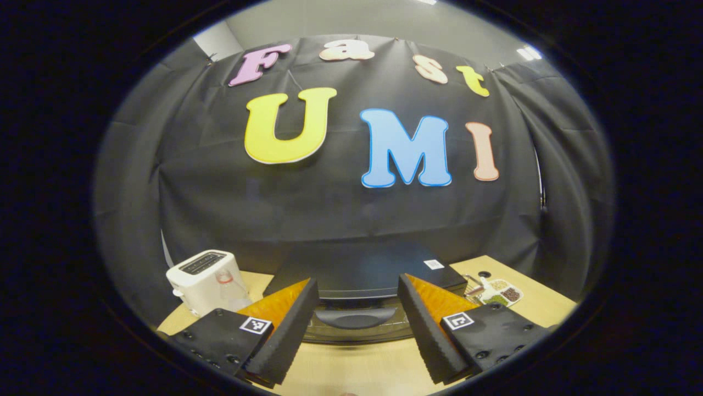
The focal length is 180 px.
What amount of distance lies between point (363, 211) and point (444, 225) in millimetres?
343

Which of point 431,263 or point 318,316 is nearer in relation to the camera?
point 318,316

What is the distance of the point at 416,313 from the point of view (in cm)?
8.4

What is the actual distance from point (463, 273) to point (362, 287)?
546 millimetres

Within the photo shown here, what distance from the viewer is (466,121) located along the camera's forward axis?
0.605 m

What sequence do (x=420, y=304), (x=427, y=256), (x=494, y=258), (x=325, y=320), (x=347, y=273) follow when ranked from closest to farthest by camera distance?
(x=420, y=304) → (x=325, y=320) → (x=347, y=273) → (x=427, y=256) → (x=494, y=258)

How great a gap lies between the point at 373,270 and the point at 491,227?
0.736m

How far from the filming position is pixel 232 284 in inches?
14.39

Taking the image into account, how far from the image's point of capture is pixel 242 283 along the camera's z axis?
1.377 feet

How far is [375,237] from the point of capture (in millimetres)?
605

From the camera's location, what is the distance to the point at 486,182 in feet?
2.084

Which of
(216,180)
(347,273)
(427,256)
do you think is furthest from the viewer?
(216,180)

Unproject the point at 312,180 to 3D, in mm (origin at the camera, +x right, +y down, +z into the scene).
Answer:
(-126, -83, 563)

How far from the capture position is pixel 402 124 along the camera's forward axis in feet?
1.904

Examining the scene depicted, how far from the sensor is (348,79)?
54.3 centimetres

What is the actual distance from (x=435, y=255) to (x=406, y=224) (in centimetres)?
24.8

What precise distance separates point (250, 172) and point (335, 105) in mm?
409

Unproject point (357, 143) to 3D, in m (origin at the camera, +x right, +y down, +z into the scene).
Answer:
(0.022, -0.229, 0.569)

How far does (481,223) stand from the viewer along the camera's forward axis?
0.651m

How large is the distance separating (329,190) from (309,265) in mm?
301

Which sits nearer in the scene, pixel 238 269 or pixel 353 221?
pixel 238 269

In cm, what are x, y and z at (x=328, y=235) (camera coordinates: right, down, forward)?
(-7.7, 12.7, 58.8)

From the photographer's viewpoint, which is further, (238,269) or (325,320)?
(238,269)
